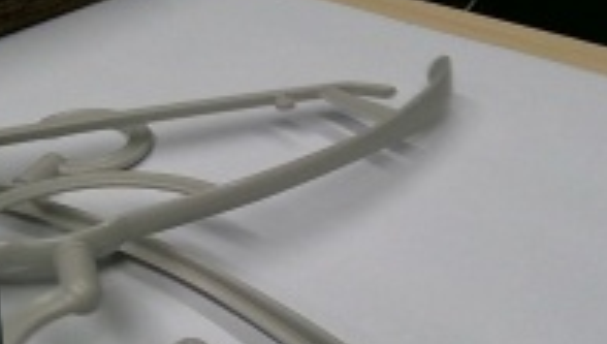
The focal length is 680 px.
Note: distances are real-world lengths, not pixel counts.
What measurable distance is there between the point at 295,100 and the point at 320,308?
0.152m

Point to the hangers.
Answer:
(230, 292)

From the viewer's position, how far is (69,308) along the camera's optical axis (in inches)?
8.99

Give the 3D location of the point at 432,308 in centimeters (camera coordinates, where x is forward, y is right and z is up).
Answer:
(24.6, 4.7, -5.0)

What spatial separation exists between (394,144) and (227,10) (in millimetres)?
206

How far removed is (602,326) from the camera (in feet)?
0.787

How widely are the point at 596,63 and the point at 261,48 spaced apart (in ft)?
0.741

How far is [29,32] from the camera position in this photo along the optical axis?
457mm

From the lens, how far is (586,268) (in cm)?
26.6

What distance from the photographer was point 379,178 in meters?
0.316

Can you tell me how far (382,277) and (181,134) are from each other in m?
0.141

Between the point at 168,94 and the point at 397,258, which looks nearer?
the point at 397,258

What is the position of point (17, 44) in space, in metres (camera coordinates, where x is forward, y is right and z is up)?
(0.438, -0.188, 0.083)

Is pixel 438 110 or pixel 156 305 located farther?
pixel 438 110

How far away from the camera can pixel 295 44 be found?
0.440 m

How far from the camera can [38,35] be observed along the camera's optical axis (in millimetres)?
451

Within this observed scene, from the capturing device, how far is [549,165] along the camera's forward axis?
32.7 cm

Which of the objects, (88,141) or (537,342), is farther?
(88,141)
